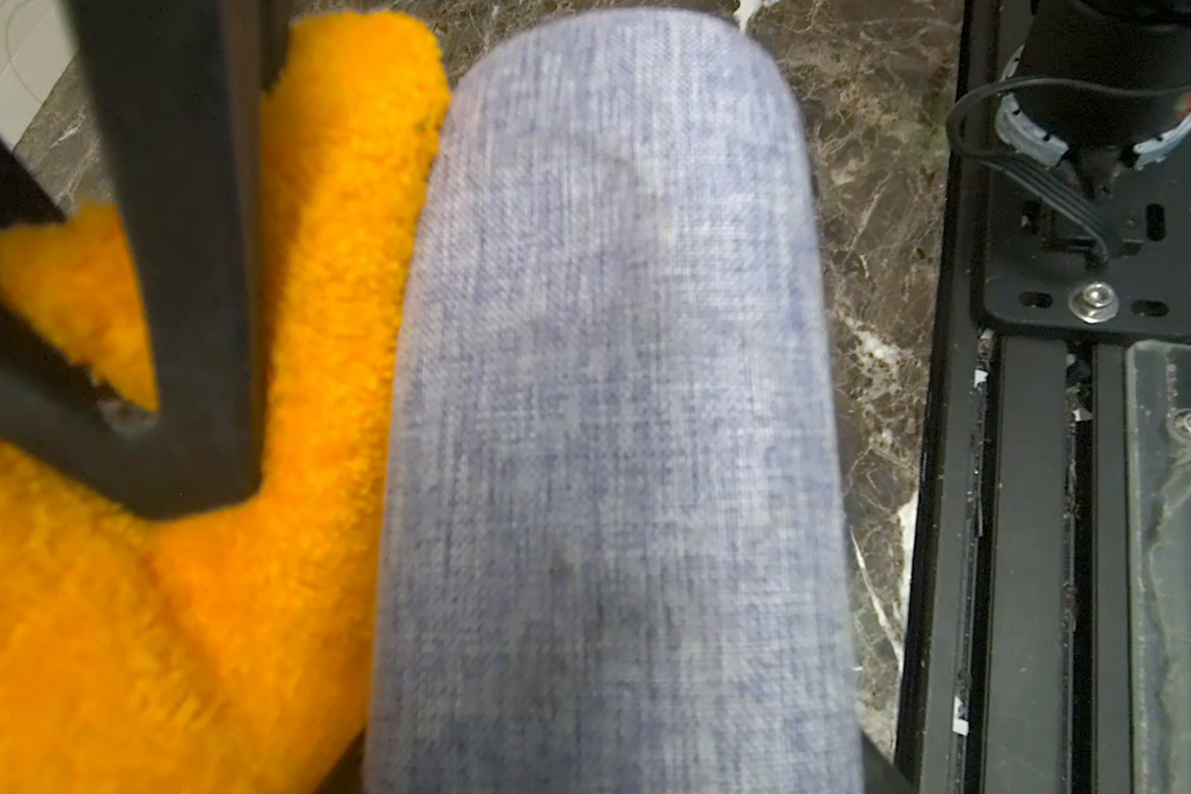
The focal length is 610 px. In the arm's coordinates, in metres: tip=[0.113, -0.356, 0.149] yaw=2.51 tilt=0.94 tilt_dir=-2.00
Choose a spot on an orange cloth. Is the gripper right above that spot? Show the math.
Orange cloth: at (60, 693)
Where the gripper would land: (610, 744)
Gap right in the picture ~ -0.049 m
Gap up in the picture ~ 0.006 m
Picture right, in the arm's axes = (cos(yaw), sin(yaw)) = (cos(2.51), sin(2.51)) = (-0.807, 0.590)
Picture up, in the arm's axes = (-sin(yaw), cos(yaw)) = (-0.590, -0.807)
Move = gap right * picture right + gap up * picture up = -0.049 * (-0.807, 0.590) + 0.006 * (-0.590, -0.807) = (0.036, -0.034) m
Target = tip + move = (0.113, -0.356) + (0.036, -0.034) = (0.149, -0.390) m
Length of the move = sqrt(0.036**2 + (-0.034)**2) = 0.050 m
Lined up (within 0.02 m)? 0.050 >= 0.02, so no
